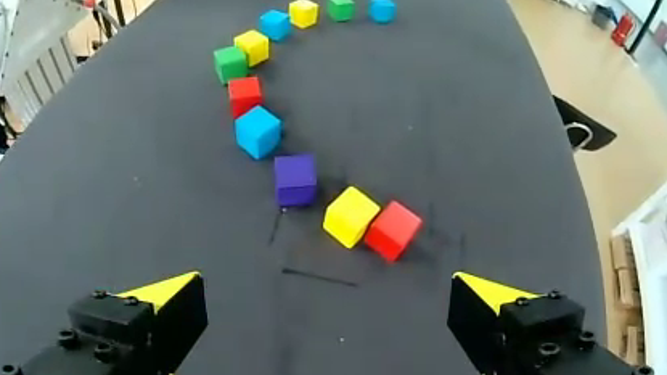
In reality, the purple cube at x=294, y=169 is 32 mm wide.
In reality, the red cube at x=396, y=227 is 30 mm wide.
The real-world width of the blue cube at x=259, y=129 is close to 41 mm.
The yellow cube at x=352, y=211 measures 31 mm across.
